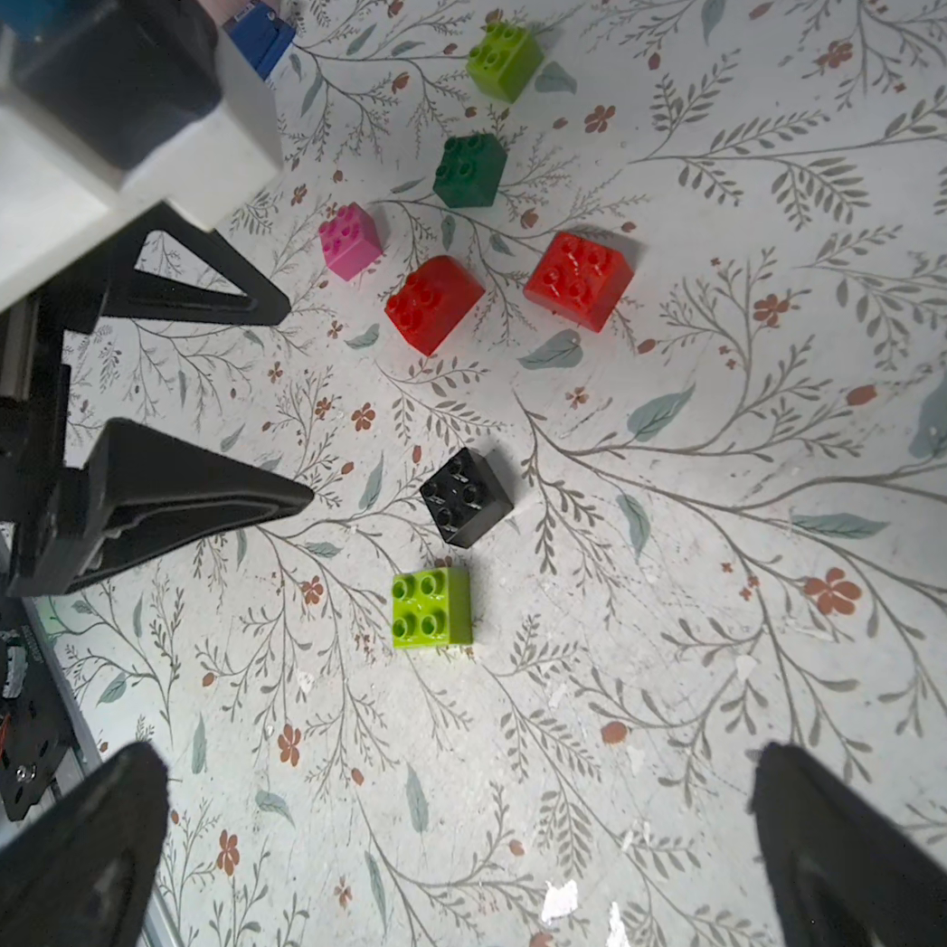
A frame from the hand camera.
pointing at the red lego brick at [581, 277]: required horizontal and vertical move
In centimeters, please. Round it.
Right by 5 centimeters, up by 2 centimeters

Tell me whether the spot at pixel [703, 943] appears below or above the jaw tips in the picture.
Below

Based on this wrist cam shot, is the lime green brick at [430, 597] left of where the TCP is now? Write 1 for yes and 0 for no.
1

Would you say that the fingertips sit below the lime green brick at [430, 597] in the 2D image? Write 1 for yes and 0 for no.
1

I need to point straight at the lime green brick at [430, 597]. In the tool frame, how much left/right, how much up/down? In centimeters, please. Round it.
Left by 2 centimeters, down by 10 centimeters

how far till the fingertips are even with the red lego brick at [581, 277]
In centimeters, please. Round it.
23 centimeters

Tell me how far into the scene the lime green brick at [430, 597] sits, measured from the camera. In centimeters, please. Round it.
28 centimeters

